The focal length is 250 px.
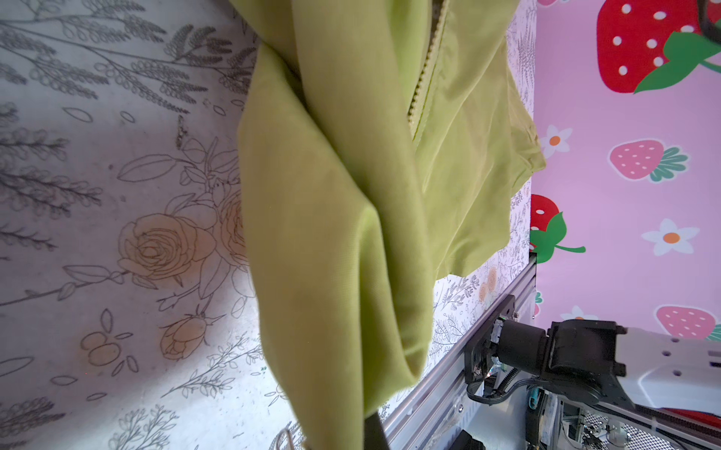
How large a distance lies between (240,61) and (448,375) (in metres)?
0.36

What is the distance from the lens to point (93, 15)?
9.0cm

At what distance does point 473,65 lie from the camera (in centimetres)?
15.9

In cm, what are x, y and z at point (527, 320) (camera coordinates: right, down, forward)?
(40.3, 17.8, 56.9)

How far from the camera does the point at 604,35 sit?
0.47 m

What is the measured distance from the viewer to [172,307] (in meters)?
0.11

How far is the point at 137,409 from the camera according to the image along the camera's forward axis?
0.10 metres

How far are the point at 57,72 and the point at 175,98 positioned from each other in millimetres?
33

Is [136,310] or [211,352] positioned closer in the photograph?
[136,310]

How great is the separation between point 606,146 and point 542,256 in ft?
0.79

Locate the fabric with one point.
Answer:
[331,233]

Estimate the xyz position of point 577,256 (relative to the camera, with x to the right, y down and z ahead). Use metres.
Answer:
(0.504, 0.042, 0.555)

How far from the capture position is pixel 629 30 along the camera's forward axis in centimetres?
44.7

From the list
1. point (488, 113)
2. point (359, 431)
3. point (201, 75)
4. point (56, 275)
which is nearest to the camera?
point (359, 431)

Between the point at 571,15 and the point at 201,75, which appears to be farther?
the point at 571,15

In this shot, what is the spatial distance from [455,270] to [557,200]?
1.491 feet

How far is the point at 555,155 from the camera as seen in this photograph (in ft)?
1.80

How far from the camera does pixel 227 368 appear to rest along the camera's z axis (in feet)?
0.42
